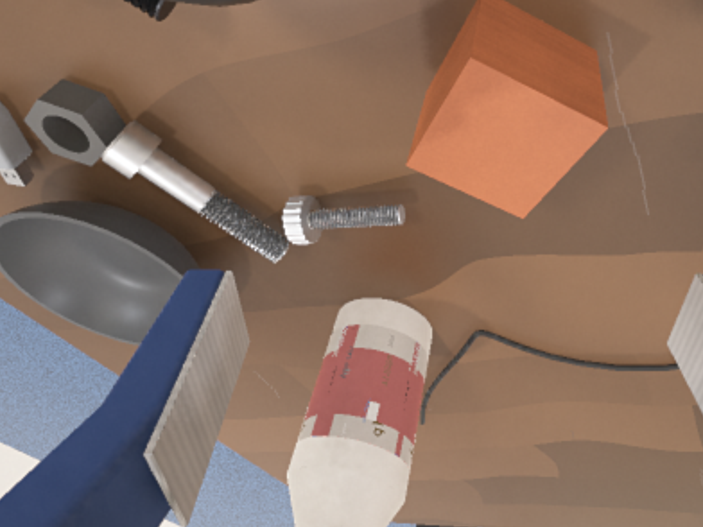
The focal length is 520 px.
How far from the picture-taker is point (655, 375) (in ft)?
0.82

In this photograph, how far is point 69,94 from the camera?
19.2 cm

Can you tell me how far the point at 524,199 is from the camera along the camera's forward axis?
0.14 meters

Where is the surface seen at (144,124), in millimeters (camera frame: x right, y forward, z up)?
(-77, 203, 53)

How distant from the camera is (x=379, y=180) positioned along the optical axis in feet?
0.64

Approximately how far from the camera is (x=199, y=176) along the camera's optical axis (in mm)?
219

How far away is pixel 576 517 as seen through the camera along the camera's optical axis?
0.44m

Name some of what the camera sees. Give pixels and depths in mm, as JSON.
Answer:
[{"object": "bolt", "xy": [311, 219], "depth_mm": 203}, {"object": "bottle", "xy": [355, 445], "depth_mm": 214}, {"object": "cube", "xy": [508, 108], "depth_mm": 115}]

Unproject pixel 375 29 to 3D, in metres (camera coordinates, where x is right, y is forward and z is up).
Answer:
(0.007, 0.147, 0.069)

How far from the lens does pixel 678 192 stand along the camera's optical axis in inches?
6.41

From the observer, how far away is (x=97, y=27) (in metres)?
0.17
